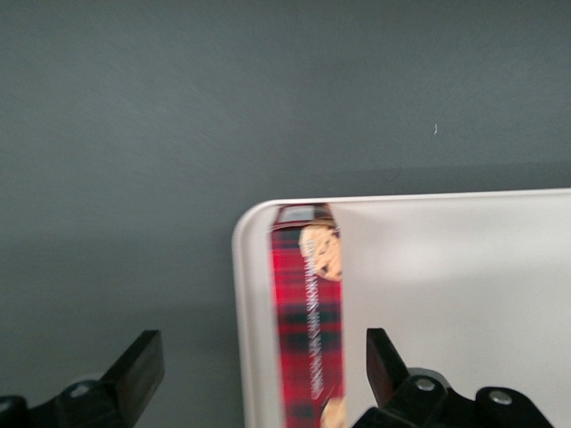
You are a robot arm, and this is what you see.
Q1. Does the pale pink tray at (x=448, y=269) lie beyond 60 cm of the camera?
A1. Nope.

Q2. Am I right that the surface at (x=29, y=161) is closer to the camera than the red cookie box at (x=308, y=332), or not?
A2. Nope.

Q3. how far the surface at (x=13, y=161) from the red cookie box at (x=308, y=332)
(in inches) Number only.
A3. 9.9

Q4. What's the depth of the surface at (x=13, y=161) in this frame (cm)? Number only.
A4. 26.3

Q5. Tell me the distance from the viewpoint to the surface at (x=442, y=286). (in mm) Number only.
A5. 265

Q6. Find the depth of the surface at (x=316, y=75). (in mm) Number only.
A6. 247

